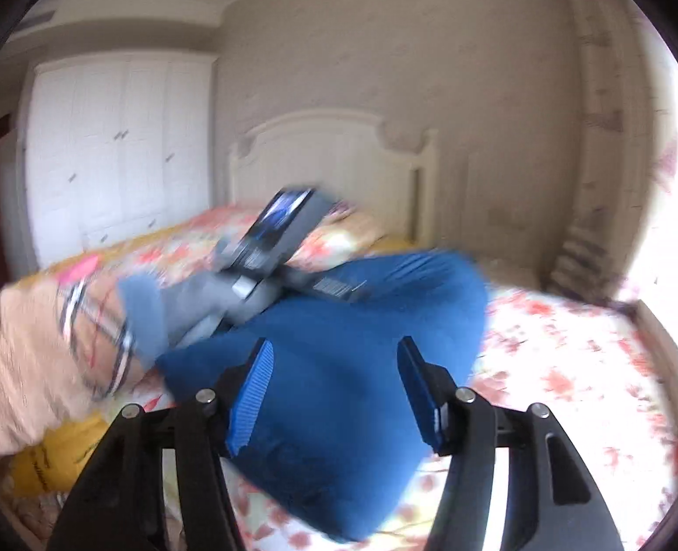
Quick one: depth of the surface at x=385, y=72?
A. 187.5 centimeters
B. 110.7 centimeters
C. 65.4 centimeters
B. 110.7 centimeters

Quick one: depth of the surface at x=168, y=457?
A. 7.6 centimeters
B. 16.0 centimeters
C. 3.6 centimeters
B. 16.0 centimeters

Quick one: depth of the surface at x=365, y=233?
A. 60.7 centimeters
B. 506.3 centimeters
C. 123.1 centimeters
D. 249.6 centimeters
C. 123.1 centimeters

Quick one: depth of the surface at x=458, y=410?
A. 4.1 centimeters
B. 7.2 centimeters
B. 7.2 centimeters

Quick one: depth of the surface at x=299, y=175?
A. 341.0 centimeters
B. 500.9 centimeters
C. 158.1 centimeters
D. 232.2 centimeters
C. 158.1 centimeters

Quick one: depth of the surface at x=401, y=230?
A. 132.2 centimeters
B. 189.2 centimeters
A. 132.2 centimeters

